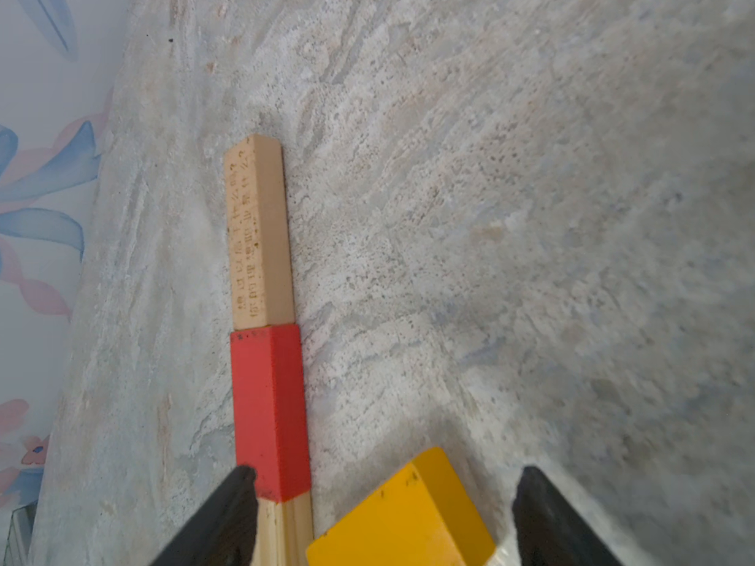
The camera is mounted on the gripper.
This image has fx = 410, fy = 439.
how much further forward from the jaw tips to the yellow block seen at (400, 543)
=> 0.8 centimeters
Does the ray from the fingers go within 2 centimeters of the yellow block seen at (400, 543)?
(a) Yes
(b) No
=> b
